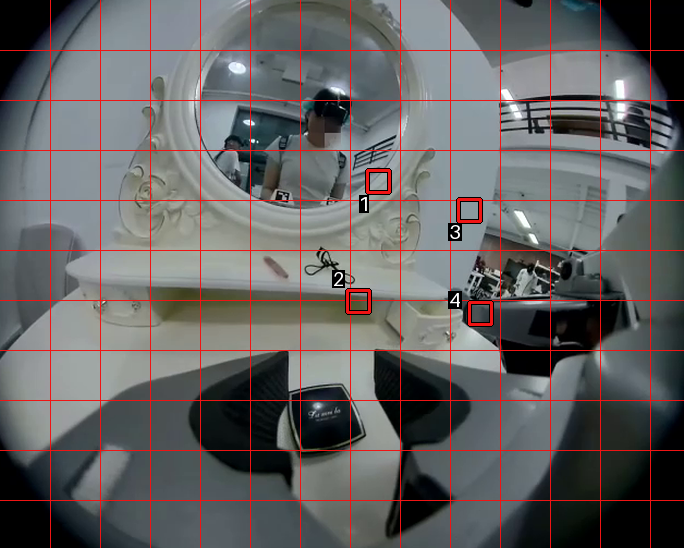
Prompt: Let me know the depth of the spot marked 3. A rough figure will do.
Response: Approx. 0.52 m.

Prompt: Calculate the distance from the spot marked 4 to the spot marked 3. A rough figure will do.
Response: Approx. 0.62 m.

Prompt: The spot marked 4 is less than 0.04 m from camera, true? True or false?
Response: False.

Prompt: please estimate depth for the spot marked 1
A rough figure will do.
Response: Approx. 0.31 m.

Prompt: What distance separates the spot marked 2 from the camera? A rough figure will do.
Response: Approx. 0.37 m.

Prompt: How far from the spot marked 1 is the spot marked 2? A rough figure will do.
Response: Approx. 0.26 m.

